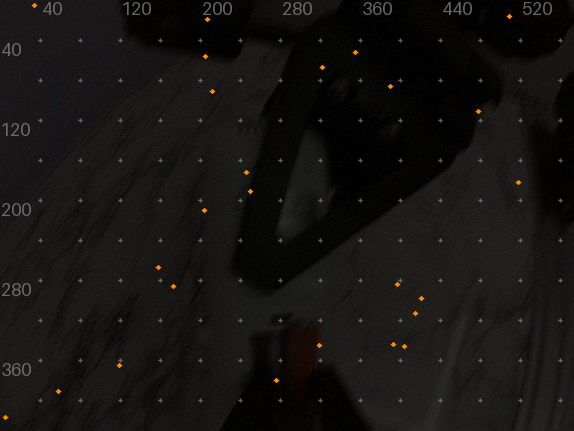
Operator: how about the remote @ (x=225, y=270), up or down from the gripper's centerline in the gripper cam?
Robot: Go up.
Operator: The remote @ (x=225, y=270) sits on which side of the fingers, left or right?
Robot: Left, as far as I can tell.
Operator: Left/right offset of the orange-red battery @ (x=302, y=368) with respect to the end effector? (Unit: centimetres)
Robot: Approximately 0.2 cm right.
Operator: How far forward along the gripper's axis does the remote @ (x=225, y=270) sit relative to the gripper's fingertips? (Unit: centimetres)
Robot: Estimated 1.4 cm.
